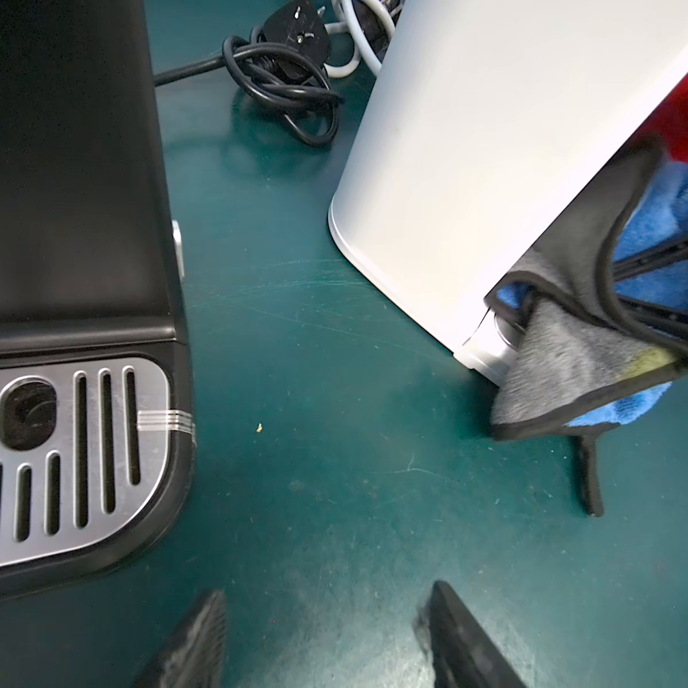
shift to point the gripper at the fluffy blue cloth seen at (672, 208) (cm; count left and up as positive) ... (-19.2, 5.9)
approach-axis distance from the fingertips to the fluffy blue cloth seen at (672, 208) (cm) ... 16.0
